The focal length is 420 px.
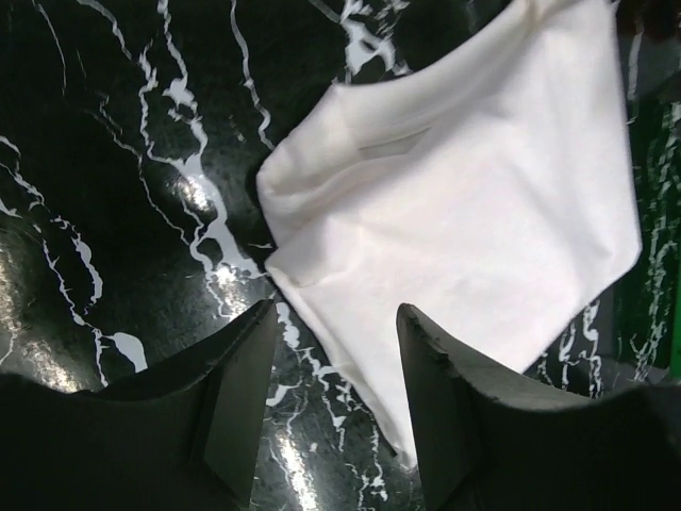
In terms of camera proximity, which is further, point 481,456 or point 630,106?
point 630,106

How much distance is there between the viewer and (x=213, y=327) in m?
0.192

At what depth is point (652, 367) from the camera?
52.1 cm

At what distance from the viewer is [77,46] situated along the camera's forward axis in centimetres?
14.1

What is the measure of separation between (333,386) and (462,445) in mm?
175

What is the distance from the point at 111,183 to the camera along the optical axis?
0.156 metres

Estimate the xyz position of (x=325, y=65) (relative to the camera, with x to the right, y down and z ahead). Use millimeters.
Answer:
(-8, -90, 191)

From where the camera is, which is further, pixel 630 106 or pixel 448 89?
pixel 630 106

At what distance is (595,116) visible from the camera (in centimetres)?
25.9

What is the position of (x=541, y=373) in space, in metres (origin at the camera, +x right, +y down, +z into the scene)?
(0.178, 0.102, 0.369)

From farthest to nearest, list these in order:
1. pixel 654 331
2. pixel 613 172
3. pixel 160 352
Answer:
pixel 654 331 → pixel 613 172 → pixel 160 352

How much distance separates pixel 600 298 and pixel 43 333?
0.436 m

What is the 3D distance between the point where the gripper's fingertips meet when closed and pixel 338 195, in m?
0.060

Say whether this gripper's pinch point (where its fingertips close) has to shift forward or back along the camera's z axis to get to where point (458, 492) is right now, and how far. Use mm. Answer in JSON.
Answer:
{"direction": "back", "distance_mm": 72}

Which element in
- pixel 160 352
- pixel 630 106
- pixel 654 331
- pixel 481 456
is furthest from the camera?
pixel 654 331

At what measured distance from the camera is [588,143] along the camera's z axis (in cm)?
26.5

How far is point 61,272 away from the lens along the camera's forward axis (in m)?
0.154

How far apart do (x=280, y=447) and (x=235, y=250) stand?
0.118 m

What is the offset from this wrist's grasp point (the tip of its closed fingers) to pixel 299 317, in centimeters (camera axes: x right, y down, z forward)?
(-2.0, 1.1, 6.8)

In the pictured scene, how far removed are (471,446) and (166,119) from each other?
0.155 metres

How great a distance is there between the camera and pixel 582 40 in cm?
23.9

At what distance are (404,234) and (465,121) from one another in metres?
0.060

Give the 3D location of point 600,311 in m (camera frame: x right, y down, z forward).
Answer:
(0.254, 0.051, 0.404)

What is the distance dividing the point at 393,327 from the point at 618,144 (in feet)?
0.661

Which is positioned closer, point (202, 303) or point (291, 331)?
point (202, 303)

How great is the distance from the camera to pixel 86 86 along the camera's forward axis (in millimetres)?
145

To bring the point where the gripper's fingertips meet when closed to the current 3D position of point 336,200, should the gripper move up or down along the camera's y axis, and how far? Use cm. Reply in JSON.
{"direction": "up", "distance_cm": 4.5}
